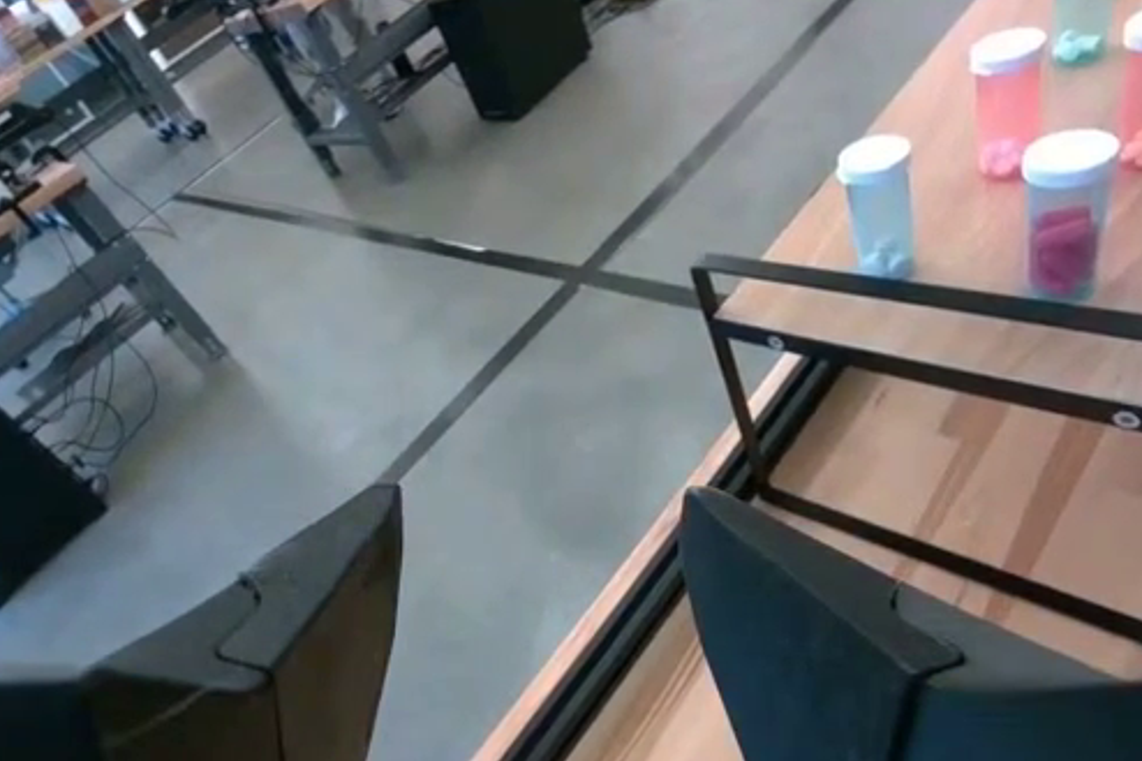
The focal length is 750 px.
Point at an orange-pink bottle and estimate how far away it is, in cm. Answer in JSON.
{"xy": [1009, 49], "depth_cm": 30.9}
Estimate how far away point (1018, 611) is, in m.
0.346
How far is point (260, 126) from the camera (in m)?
4.778
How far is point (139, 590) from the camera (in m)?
2.099
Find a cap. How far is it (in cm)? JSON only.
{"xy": [1071, 156], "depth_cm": 25.0}
